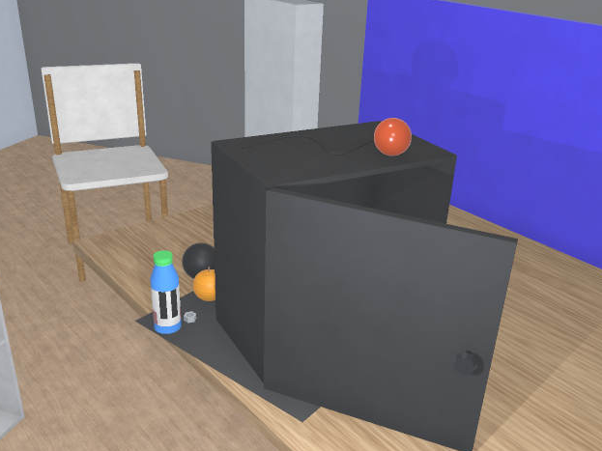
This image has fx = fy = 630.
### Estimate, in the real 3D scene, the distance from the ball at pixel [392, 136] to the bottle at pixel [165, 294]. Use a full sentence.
distance from the ball at pixel [392, 136] to the bottle at pixel [165, 294] is roughly 449 millimeters

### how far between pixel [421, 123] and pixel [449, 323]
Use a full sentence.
Pixel [421, 123] and pixel [449, 323] sit about 945 millimeters from each other.

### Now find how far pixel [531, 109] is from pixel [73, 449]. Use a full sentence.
As the crow flies, pixel [73, 449] to pixel [531, 109] is 1622 millimeters.

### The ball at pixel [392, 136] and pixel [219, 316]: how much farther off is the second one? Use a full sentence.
Measured from the camera, pixel [219, 316] sits behind the ball at pixel [392, 136] by 180 millimeters.

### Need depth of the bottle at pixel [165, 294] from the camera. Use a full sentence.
From the lens, the bottle at pixel [165, 294] is about 1037 millimeters away.

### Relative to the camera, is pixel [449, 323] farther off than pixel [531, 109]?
no

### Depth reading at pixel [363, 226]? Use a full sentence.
The depth of pixel [363, 226] is 770 millimeters.

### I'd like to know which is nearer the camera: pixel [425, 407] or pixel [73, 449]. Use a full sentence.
In the depth comparison of pixel [425, 407] and pixel [73, 449], the closer one is pixel [425, 407].

